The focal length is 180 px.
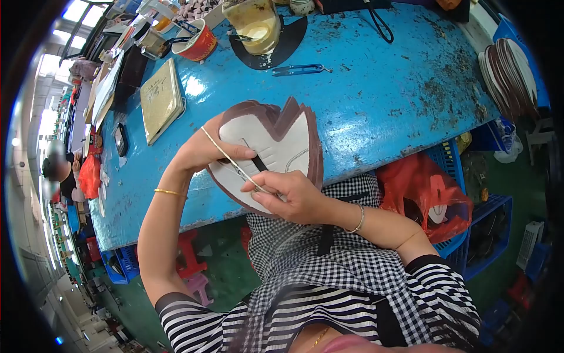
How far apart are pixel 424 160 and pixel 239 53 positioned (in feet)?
2.344

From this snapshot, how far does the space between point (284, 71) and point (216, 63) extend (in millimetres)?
200

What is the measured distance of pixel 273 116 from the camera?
266 mm

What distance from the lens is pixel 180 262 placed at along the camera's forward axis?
57.37 inches

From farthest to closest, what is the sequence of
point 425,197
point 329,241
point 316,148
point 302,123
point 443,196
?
1. point 443,196
2. point 425,197
3. point 329,241
4. point 316,148
5. point 302,123

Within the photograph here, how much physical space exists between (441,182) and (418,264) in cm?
46.9

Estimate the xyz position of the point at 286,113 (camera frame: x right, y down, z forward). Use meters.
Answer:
(0.004, -0.099, 0.253)

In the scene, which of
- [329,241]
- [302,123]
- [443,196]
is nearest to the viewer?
[302,123]

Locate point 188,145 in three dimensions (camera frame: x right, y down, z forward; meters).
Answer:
(-0.140, -0.052, 0.235)

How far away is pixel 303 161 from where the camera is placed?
0.285 metres

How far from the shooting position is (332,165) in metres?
0.320

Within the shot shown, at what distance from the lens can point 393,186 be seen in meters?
0.422

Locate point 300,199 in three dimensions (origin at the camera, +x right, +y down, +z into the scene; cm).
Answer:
(2.1, 2.5, 23.7)

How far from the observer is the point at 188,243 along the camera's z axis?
4.108ft

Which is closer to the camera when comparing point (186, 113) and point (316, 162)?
point (316, 162)

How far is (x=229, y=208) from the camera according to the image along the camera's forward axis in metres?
0.379

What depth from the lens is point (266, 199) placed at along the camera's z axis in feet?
0.781

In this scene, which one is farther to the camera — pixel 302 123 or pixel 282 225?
pixel 282 225

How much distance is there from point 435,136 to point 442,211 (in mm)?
397

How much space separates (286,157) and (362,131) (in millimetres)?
153

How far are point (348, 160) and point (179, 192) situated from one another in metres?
0.293

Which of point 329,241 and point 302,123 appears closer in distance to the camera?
point 302,123

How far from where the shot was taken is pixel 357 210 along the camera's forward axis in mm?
276
